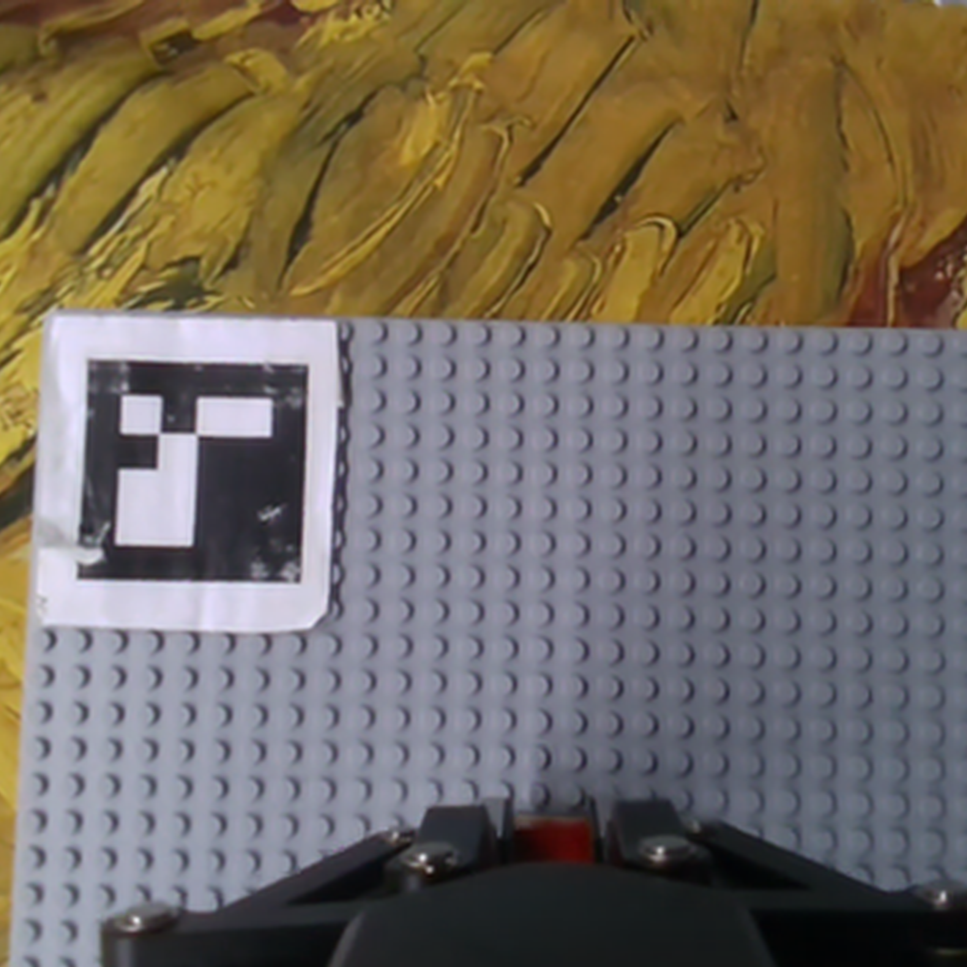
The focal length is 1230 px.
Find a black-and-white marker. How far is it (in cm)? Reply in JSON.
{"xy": [189, 400], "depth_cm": 28.2}
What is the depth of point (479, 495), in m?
0.281
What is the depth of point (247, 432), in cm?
28.1
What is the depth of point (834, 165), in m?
0.288
